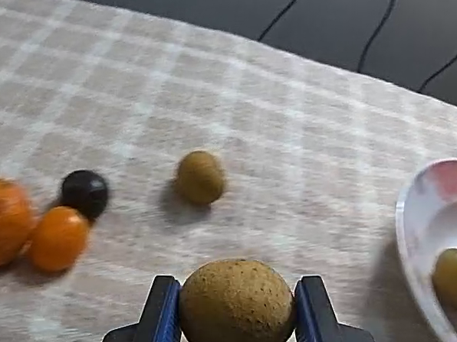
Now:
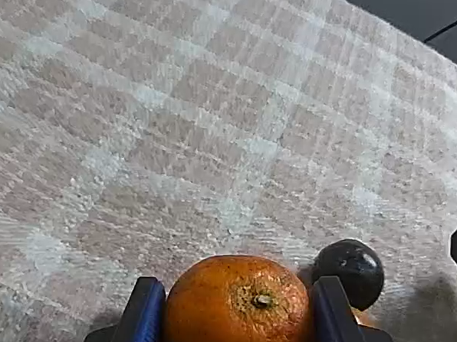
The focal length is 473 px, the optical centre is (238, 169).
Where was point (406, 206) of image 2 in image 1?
[162, 149]
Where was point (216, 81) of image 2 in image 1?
[17, 91]
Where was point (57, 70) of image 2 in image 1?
out of view
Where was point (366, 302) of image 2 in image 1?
[95, 207]
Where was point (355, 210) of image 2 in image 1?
[111, 156]
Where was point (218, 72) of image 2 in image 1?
[19, 86]
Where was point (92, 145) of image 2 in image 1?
out of view
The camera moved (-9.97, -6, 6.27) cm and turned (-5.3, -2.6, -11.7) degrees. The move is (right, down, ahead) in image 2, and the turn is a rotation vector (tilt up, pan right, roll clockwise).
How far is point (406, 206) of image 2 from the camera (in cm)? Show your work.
Same point in image 1: (162, 149)
Lens distortion: too large to triangulate
Depth by eye ≈ 20.1 cm
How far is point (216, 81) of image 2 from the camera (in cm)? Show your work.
Same point in image 1: (17, 91)
Lens distortion: too large to triangulate
Depth by eye ≈ 20.2 cm
